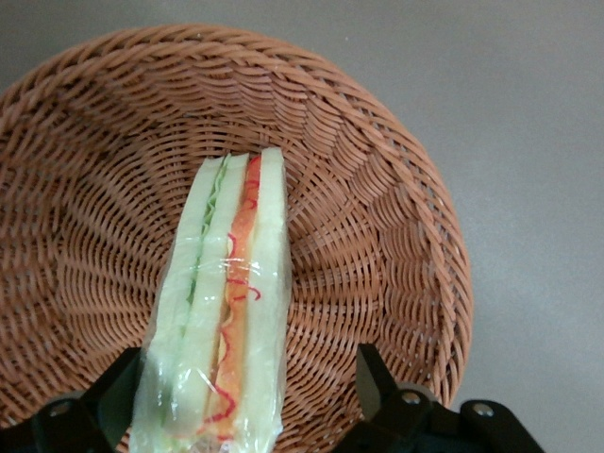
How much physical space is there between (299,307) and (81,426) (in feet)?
0.479

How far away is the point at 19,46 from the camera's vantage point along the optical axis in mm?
227

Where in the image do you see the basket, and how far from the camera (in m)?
(377,217), 0.214 m

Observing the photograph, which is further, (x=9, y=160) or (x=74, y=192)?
(x=74, y=192)

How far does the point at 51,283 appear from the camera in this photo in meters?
0.240

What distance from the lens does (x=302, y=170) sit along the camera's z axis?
218 mm

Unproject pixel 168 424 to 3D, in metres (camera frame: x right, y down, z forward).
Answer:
(-0.048, 0.068, 0.128)

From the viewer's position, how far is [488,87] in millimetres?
219

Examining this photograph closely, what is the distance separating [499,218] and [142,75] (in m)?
0.224

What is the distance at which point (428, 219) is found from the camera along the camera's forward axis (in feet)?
0.578

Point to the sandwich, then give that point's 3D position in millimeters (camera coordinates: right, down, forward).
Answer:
(226, 293), at (-32, 25, 148)

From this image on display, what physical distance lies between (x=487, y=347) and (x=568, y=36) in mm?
198

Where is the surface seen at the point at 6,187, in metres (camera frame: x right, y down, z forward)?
(-0.166, -0.025, 0.203)

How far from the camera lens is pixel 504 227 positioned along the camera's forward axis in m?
0.233

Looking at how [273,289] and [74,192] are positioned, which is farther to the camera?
[74,192]

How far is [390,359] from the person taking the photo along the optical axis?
0.223 meters

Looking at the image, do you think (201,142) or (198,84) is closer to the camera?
(198,84)

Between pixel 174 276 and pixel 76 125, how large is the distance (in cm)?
11.3

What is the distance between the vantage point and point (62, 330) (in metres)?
0.246
